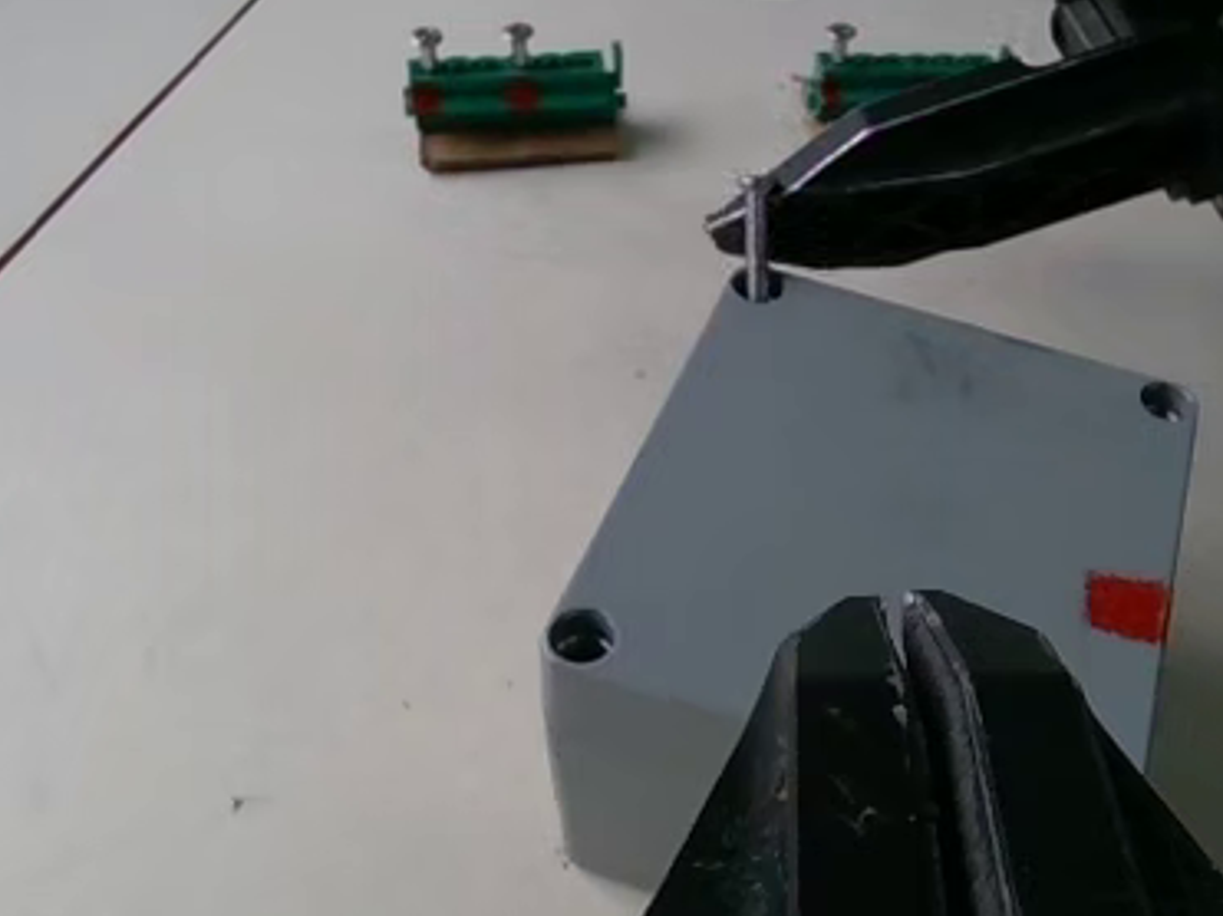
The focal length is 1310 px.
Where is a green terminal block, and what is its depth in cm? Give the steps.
Pixel: (529, 107)
Edges: (403, 100), (621, 92)
Span in the image = sqrt((621 - 403)^2 + (100 - 92)^2) = 218 px
Physical span: about 4.8 cm
Depth = focal length * physical span / span in the image = 1310 * 4.8 / 218 = 28.8 cm
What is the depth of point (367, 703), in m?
0.207
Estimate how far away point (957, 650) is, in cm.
8.1
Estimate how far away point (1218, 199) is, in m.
0.202
